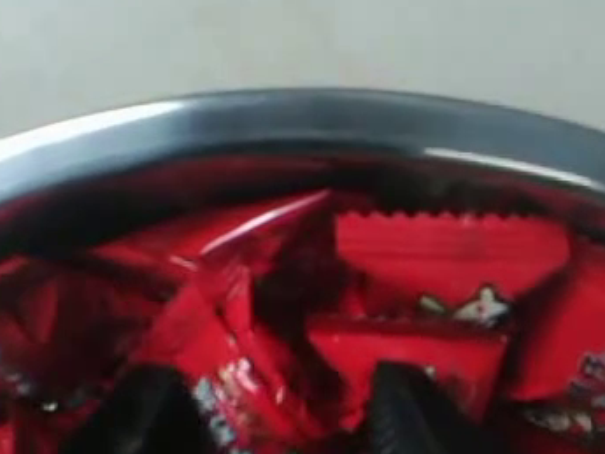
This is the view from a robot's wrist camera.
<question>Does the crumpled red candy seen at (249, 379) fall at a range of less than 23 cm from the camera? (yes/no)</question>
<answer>Yes</answer>
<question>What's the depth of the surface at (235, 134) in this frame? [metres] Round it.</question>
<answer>Approximately 0.11 m.</answer>
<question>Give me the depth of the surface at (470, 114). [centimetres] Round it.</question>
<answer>Its depth is about 10 cm.</answer>
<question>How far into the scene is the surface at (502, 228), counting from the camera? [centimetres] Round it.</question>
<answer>I'd say 11 cm.</answer>
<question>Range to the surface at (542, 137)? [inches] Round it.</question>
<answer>Roughly 4 in.</answer>
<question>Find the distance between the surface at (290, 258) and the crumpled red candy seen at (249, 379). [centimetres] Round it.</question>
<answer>I get 2 cm.</answer>
